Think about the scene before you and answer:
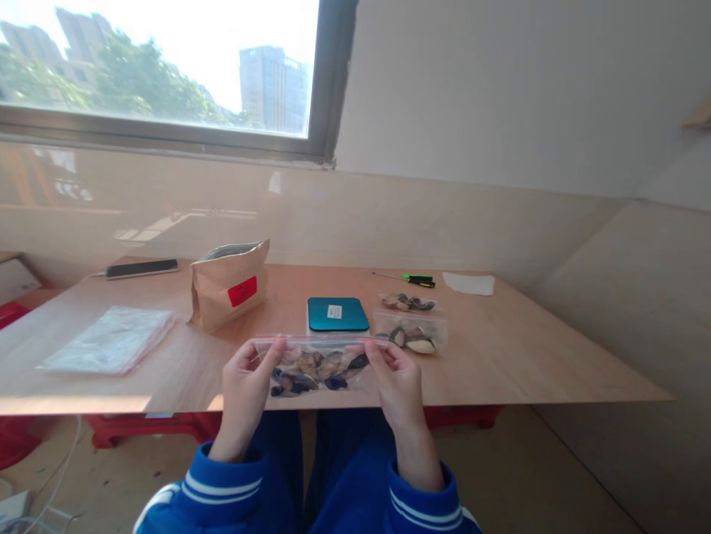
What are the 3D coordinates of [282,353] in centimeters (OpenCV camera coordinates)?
(-8.7, 13.5, 26.7)

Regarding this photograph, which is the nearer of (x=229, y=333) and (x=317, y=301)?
(x=229, y=333)

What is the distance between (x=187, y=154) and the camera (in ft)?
1.674

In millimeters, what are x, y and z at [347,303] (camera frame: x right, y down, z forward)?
(-23, 118, 568)

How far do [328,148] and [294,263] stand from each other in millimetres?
433

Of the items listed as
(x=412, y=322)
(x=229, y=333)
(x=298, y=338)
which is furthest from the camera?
(x=412, y=322)

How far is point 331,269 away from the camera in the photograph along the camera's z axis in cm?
77.4

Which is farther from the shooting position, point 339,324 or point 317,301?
point 317,301

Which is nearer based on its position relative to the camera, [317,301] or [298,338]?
[298,338]

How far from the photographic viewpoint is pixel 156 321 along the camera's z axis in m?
0.425

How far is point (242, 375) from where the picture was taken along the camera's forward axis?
239 millimetres

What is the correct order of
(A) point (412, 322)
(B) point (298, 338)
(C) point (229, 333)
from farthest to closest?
(A) point (412, 322)
(C) point (229, 333)
(B) point (298, 338)

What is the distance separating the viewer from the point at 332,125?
533 mm

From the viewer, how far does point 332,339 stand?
11.93 inches

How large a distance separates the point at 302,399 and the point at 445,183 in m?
0.748

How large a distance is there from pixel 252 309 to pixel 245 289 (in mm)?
118

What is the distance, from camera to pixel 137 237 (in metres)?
2.084

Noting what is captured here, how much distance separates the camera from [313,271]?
0.746 meters

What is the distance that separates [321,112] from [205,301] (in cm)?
58.1

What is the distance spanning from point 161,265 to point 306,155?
55.5cm

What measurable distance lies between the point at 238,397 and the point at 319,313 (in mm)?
293

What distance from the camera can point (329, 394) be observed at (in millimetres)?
359

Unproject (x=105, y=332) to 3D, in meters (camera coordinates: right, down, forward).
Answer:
(-0.451, 0.158, 0.371)
